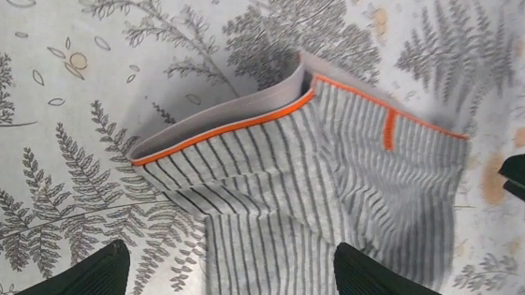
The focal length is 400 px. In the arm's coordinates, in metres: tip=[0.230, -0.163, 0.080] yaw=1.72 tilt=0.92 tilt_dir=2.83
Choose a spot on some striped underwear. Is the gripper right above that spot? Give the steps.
Striped underwear: pixel (314, 175)
Going straight down, the gripper lands at: (165, 226)
Offset right in the picture ≈ 0.059 m
Offset up in the picture ≈ 0.027 m
Picture right, in the arm's axes = (cos(yaw), sin(yaw)) = (cos(1.72), sin(1.72)) = (-0.149, 0.989)
Picture up, in the arm's axes = (-sin(yaw), cos(yaw)) = (-0.989, -0.149)
Move = offset right · picture right + offset up · picture up = 0.059 · (-0.149, 0.989) + 0.027 · (-0.989, -0.149) = (-0.035, 0.054) m
Goal = tip + move = (0.230, -0.163) + (-0.035, 0.054) = (0.195, -0.109) m
Length of the move = √((-0.035)² + 0.054²) = 0.064 m
Lined up (within 0.02 m)? 0.064 ≥ 0.02, so no
